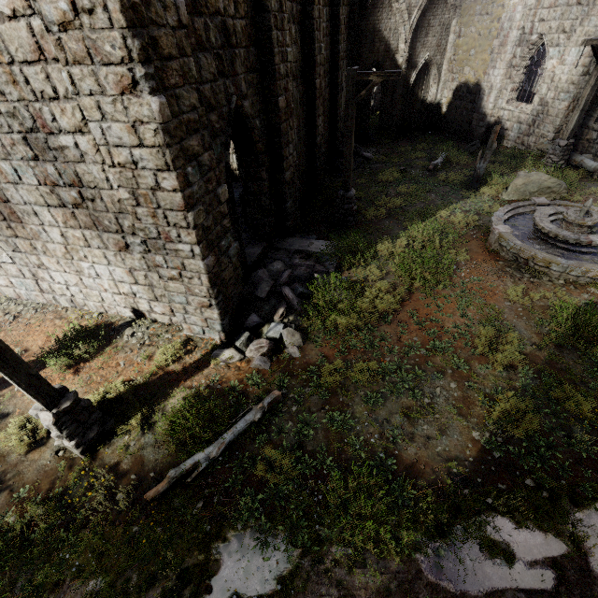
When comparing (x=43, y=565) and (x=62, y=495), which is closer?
(x=43, y=565)

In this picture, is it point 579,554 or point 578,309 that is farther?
point 578,309

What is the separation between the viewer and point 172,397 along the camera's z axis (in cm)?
583

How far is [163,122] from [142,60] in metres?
0.70

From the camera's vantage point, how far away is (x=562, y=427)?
5129mm

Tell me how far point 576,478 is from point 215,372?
6546mm

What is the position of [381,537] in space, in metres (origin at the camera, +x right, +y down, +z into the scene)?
(1.13, 3.25, 4.07)

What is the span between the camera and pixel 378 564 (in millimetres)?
3998

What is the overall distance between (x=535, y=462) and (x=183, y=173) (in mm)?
7334

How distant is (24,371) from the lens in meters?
4.42

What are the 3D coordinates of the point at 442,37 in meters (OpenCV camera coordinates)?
(9.55, -17.39, 19.91)

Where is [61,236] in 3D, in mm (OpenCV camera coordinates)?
(-5561, -1453, 6992)

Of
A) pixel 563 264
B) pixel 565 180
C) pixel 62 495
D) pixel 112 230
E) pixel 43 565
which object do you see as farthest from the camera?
pixel 565 180

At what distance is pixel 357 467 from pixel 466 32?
85.8 ft

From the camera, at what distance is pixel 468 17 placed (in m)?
18.6

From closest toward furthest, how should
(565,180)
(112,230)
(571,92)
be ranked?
1. (112,230)
2. (565,180)
3. (571,92)

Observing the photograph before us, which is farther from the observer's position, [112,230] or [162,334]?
[162,334]

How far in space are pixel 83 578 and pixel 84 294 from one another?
656 cm

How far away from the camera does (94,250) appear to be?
6.96m

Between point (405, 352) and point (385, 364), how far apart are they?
556 mm

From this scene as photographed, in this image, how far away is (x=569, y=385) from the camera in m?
5.68

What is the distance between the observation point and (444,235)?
9789mm

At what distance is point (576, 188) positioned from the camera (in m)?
11.8
